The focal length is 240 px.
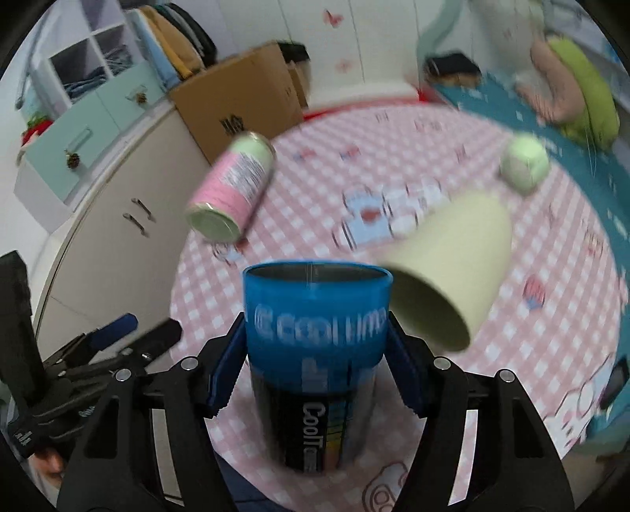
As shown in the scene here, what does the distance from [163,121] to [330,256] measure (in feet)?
3.23

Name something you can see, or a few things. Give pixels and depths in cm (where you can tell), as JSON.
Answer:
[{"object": "blue-and-black CoolTowel can", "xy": [315, 354], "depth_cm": 8.0}, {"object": "small green cup", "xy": [525, 164]}, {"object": "pale green cup", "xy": [448, 275], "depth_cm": 10.4}]

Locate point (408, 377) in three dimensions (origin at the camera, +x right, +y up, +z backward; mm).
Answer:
(33, -44, -74)

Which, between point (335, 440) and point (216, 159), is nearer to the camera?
point (335, 440)

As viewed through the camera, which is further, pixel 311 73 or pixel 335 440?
pixel 311 73

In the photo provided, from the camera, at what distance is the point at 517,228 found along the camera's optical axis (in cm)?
18.4

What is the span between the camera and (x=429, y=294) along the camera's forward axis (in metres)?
0.16

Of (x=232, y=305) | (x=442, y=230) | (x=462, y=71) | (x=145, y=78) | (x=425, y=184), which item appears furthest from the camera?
(x=462, y=71)

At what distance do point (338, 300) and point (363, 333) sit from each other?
1.7 centimetres

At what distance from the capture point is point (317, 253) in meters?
0.23

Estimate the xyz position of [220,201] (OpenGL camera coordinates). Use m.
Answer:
(-0.093, 0.051, -0.221)

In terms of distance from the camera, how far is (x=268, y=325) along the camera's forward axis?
8.4cm

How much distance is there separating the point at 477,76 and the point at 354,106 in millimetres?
825

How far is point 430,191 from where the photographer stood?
0.24 m

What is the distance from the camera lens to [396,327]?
0.324 feet

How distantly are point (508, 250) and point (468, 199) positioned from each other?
0.05 metres

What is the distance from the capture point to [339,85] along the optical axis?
1.32 m

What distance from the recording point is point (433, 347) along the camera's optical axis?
0.15 m
